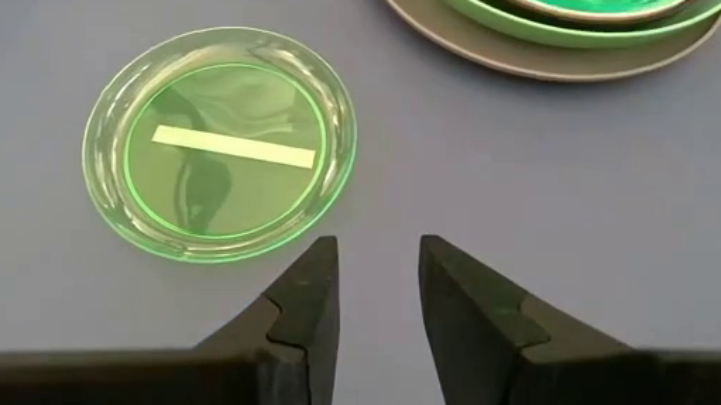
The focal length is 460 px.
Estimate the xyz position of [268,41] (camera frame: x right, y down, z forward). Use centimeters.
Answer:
(-6.2, -10.8, 30.4)

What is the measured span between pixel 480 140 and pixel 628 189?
0.09 m

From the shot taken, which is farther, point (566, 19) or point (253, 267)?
point (566, 19)

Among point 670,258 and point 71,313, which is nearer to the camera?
point 71,313

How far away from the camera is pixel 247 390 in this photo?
3.6 centimetres

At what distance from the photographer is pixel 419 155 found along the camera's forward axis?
10.84 inches

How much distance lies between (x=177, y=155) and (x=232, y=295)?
0.301 ft

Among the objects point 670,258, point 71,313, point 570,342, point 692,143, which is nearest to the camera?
point 570,342

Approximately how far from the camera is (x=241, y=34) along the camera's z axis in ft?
1.00

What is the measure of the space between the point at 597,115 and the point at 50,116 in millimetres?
342

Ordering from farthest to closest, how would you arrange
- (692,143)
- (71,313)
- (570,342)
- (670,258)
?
1. (692,143)
2. (670,258)
3. (71,313)
4. (570,342)

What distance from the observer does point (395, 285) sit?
0.24 metres

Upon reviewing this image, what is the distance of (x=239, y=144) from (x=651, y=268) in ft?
0.78

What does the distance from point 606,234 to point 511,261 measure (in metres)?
0.06

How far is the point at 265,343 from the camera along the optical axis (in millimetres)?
61

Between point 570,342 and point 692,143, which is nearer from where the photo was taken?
point 570,342

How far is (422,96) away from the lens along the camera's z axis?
0.960 feet

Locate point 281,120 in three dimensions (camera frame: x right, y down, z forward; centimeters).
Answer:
(-4.9, -5.0, 27.9)

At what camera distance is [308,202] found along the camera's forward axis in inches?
10.13

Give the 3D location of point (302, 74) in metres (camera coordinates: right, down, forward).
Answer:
(-0.038, -0.083, 0.293)

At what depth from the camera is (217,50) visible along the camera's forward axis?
29.8cm

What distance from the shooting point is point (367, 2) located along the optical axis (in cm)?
32.4

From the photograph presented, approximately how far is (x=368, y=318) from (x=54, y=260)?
6.72 inches
